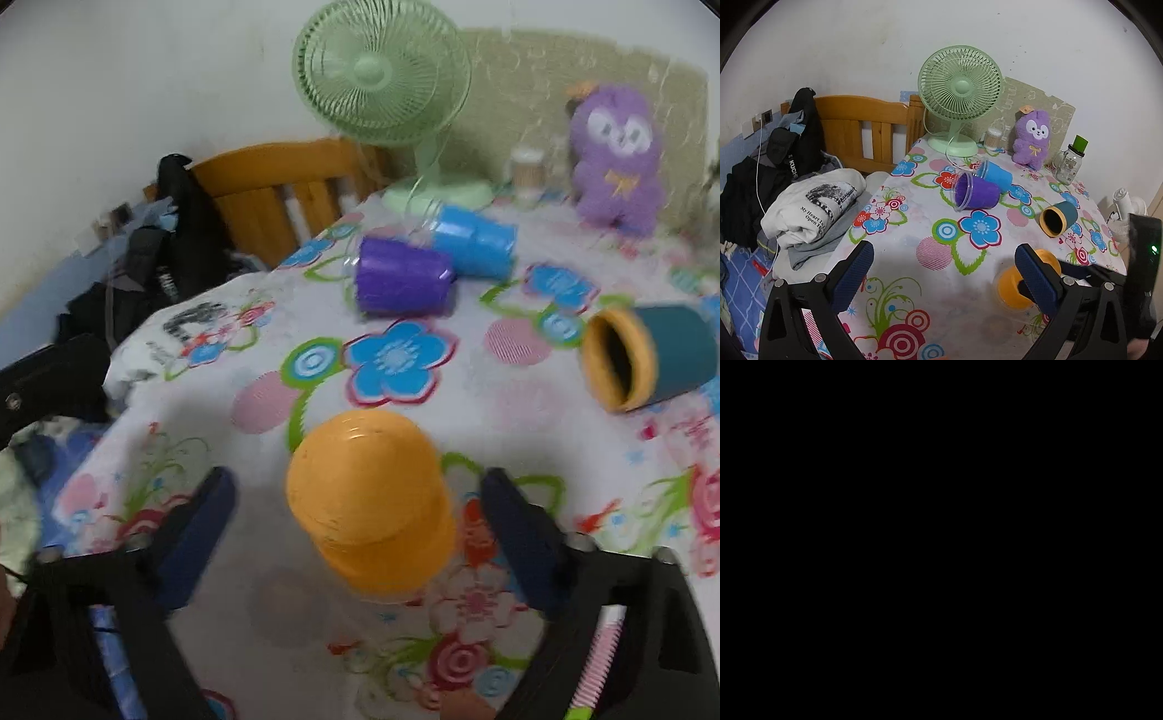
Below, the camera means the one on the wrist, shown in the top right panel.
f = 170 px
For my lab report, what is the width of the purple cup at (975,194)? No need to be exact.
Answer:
6 centimetres
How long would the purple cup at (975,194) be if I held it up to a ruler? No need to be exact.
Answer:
10 centimetres
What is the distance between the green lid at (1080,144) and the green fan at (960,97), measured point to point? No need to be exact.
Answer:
44 centimetres
